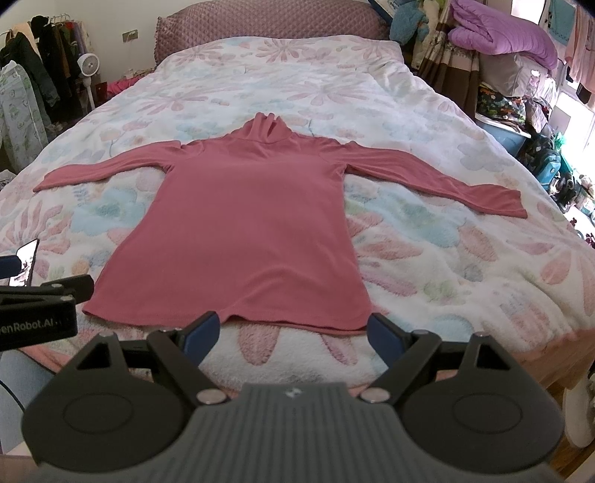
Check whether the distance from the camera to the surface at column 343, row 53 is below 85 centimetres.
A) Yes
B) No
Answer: B
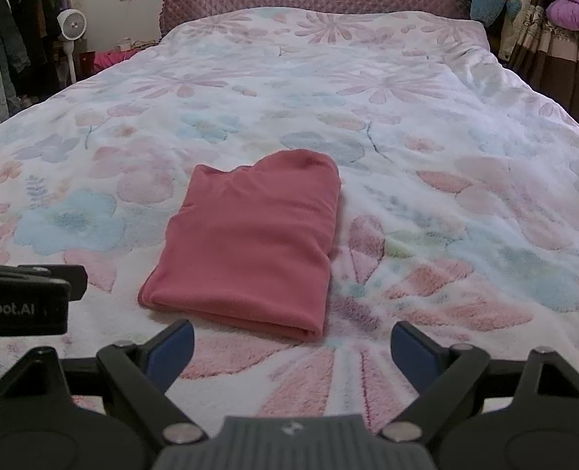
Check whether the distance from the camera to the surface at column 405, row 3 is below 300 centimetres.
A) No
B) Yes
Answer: B
